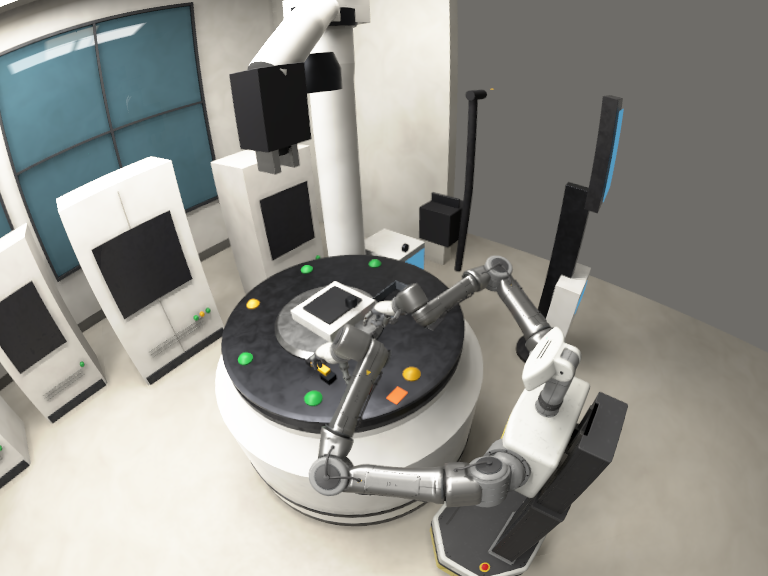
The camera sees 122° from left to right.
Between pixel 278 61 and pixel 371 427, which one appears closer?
pixel 278 61

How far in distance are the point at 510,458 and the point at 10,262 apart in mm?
3018

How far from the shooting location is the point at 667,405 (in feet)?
6.701

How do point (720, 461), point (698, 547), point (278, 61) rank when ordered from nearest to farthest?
point (278, 61) → point (698, 547) → point (720, 461)

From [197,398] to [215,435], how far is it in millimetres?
396

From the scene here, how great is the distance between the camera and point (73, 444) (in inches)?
73.86

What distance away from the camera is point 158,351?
7.993 ft

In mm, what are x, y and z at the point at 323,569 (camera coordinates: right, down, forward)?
(-309, 1439, 1436)

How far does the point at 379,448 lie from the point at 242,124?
1.322 m

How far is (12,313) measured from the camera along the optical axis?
158.6 cm

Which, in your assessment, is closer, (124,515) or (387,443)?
(387,443)

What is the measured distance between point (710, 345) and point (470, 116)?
3151 millimetres

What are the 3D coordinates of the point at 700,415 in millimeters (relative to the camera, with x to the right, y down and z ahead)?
(2440, 983, 1898)

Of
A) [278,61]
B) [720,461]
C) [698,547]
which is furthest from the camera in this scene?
[720,461]

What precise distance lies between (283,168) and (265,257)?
732 mm

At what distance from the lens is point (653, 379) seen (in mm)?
2262

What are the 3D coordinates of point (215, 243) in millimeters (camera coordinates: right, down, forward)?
(-2061, -544, 4064)

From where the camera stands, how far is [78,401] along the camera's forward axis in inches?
85.91

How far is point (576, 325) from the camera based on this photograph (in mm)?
2849

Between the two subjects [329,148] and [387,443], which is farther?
[329,148]

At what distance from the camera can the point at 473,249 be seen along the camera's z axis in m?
3.946

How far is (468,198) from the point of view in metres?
2.008

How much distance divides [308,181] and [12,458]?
11.362 feet
